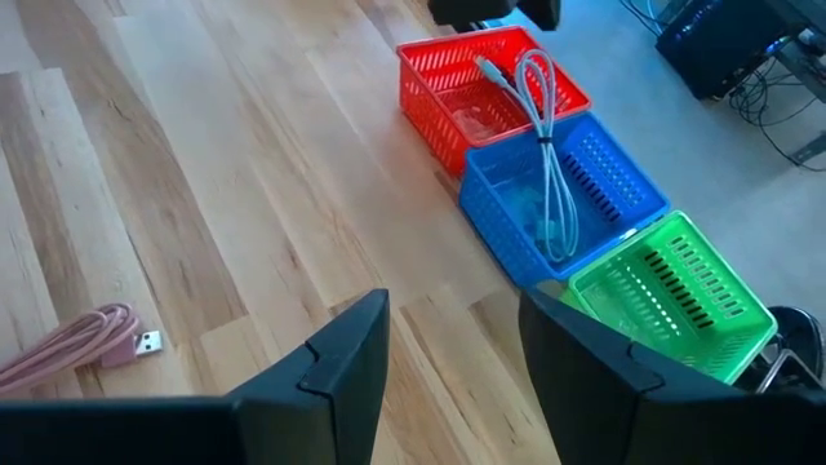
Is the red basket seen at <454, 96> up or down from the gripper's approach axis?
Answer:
up
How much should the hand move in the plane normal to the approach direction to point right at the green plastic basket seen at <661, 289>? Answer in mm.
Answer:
right by 201 millimeters, down by 120 millimeters
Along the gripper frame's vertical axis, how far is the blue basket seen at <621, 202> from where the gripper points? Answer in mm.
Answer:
down by 48 millimeters
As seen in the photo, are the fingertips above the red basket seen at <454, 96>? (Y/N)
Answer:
N
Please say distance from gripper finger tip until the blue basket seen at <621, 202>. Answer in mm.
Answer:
~314 millimeters
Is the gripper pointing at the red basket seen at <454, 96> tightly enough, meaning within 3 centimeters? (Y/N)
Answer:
N
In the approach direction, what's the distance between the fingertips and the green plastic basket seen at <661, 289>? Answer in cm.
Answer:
~23.3 centimeters
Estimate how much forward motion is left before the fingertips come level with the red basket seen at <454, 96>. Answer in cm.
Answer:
~33.5 centimeters
